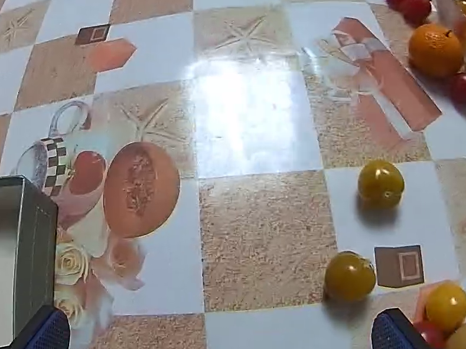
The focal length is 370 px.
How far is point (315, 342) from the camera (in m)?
0.150
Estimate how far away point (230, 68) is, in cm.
20.8
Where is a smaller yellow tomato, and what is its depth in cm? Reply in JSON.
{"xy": [351, 276], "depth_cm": 14.1}
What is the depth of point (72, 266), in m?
0.173
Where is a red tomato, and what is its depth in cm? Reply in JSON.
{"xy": [416, 7], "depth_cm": 20.4}
